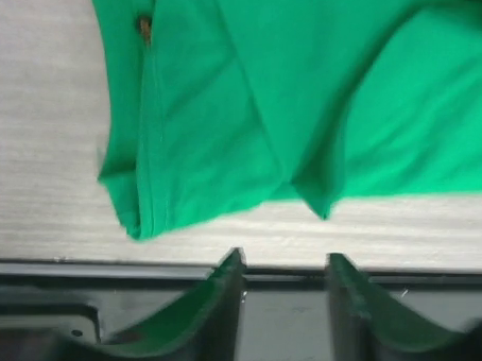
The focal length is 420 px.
The green cloth located at (319, 79), left or right of the fingertips, and how much?
=> Right: 14 mm
How far should the end effector advance along its axis to be level with the green cloth located at (319, 79)?
=> About 85 mm
